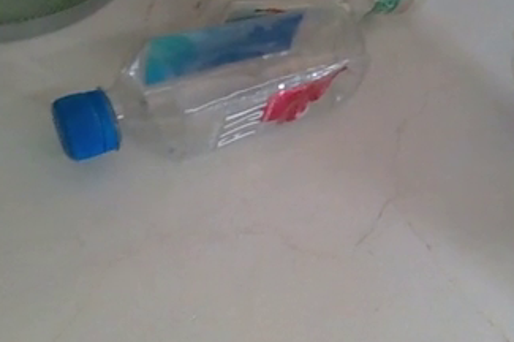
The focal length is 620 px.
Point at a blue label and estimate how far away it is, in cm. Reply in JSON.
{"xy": [176, 56], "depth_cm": 29.3}
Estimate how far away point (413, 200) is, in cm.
37.2
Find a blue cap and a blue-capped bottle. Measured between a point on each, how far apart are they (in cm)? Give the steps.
Blue cap: at (84, 114), depth ≈ 27.7 cm
Blue-capped bottle: at (200, 91), depth ≈ 29.2 cm
Offset across the image ≈ 5.0 cm
Depth offset = 29.2 − 27.7 = 1.5 cm
Distance = √(offset across the image² + depth offset²) = √(5.0² + 1.5²) = 5.2 cm
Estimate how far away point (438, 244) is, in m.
0.366
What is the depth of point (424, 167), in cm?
38.5
